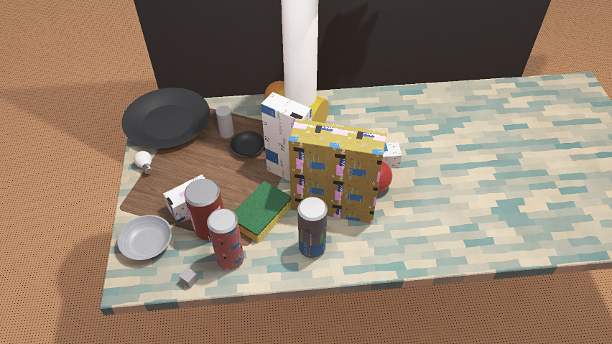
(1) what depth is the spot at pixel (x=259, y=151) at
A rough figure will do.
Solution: around 121 cm
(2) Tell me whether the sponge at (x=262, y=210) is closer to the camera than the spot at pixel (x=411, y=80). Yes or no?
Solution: yes
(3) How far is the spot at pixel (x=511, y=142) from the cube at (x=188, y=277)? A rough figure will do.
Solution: around 78 cm
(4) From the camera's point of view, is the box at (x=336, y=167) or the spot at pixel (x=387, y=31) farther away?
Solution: the spot at pixel (x=387, y=31)
